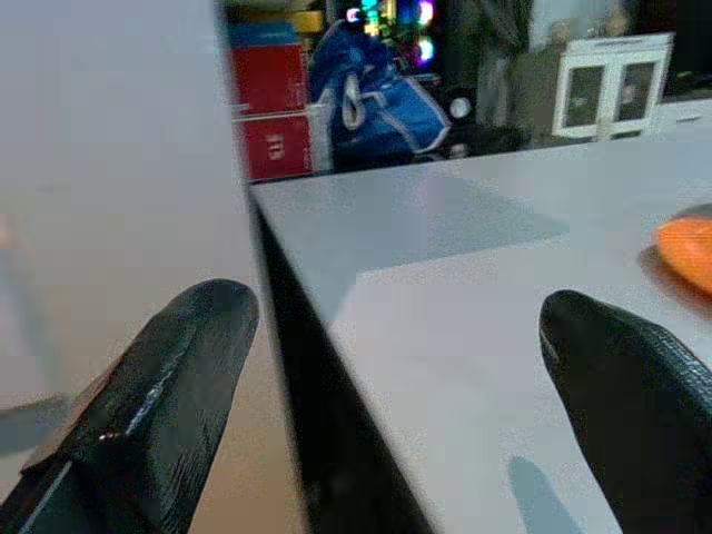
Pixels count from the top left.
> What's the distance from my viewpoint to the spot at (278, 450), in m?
I'd estimate 0.253 metres.
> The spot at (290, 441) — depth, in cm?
Approximately 25.5 centimetres.
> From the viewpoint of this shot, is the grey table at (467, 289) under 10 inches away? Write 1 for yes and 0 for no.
0
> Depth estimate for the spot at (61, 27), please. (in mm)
146 millimetres, roughly.
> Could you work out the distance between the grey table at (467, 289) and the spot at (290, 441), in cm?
It's about 18.3 centimetres.
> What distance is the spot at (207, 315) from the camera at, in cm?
It's about 8.0 centimetres away.
